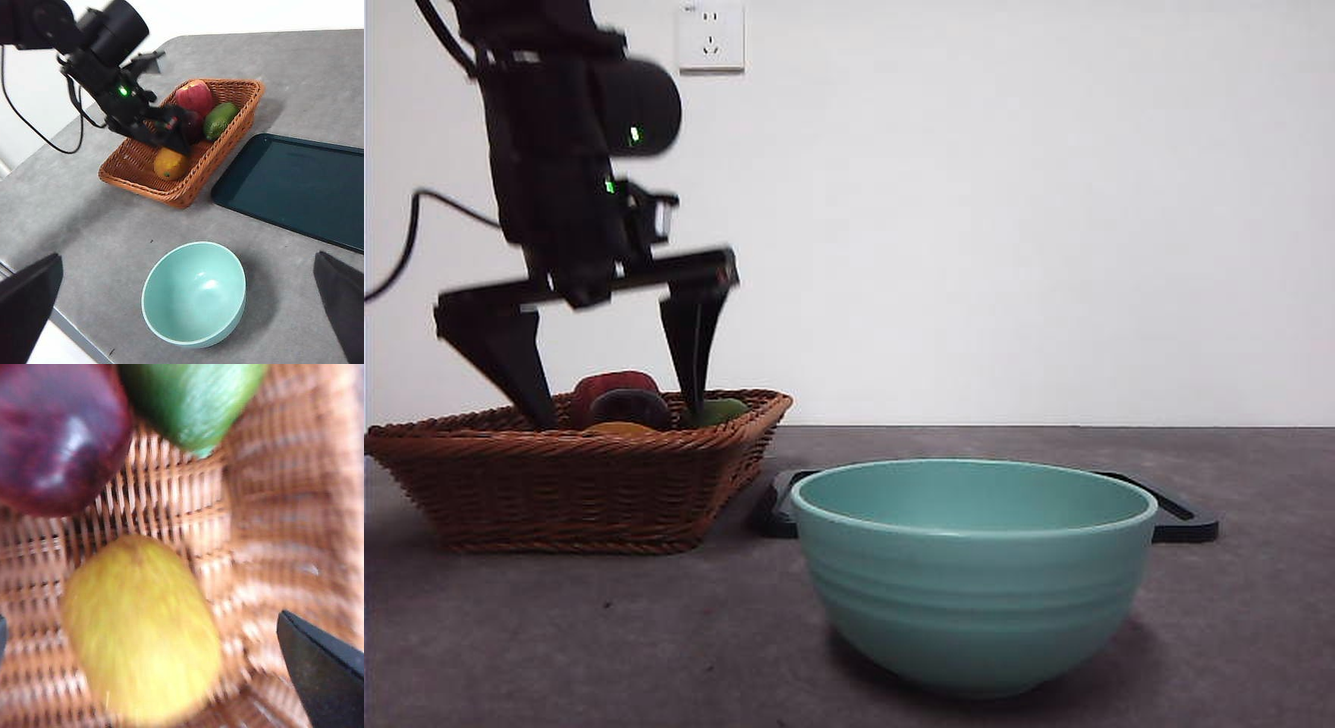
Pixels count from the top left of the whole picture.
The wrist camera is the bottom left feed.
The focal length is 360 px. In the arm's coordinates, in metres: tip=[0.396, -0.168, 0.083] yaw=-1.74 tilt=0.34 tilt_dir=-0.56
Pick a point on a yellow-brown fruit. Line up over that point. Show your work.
Yellow-brown fruit: pixel (141, 627)
Going straight down, the gripper lands at: (145, 621)
Gap right in the picture ≈ -0.002 m
Gap up in the picture ≈ -0.002 m
Picture right, in the arm's axes = (cos(yaw), sin(yaw)) = (cos(-1.74), sin(-1.74)) = (-0.168, -0.986)
Picture up, in the arm's axes = (-sin(yaw), cos(yaw)) = (0.986, -0.168)
Move = gap right × picture right + gap up × picture up = -0.002 × (-0.168, -0.986) + (-0.002) × (0.986, -0.168) = (-0.002, 0.002) m
Target = tip + move = (0.396, -0.168) + (-0.002, 0.002) = (0.394, -0.166) m
Length of the move = √((-0.002)² + 0.002²) = 0.003 m
Lined up already (within 0.02 m)? 0.003 < 0.02, so yes
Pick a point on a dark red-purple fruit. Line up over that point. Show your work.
Dark red-purple fruit: pixel (44, 426)
Going straight down, the gripper lands at: (145, 621)
Gap right in the picture ≈ -0.031 m
Gap up in the picture ≈ 0.062 m
Picture right, in the arm's axes = (cos(yaw), sin(yaw)) = (cos(-1.74), sin(-1.74)) = (-0.168, -0.986)
Picture up, in the arm's axes = (-sin(yaw), cos(yaw)) = (0.986, -0.168)
Move = gap right × picture right + gap up × picture up = -0.031 × (-0.168, -0.986) + 0.062 × (0.986, -0.168) = (0.066, 0.020) m
Target = tip + move = (0.396, -0.168) + (0.066, 0.020) = (0.462, -0.148) m
Length of the move = √(0.066² + 0.020²) = 0.069 m
Lined up already (within 0.02 m)? 0.069 ≥ 0.02, so no
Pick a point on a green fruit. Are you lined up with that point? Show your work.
Green fruit: pixel (195, 386)
Going straight down, the gripper lands at: (145, 621)
Gap right in the picture ≈ 0.017 m
Gap up in the picture ≈ 0.079 m
Picture right, in the arm's axes = (cos(yaw), sin(yaw)) = (cos(-1.74), sin(-1.74)) = (-0.168, -0.986)
Picture up, in the arm's axes = (-sin(yaw), cos(yaw)) = (0.986, -0.168)
Move = gap right × picture right + gap up × picture up = 0.017 × (-0.168, -0.986) + 0.079 × (0.986, -0.168) = (0.075, -0.030) m
Target = tip + move = (0.396, -0.168) + (0.075, -0.030) = (0.471, -0.198) m
Length of the move = √(0.075² + (-0.030)²) = 0.081 m
Lined up (within 0.02 m)? 0.081 ≥ 0.02, so no
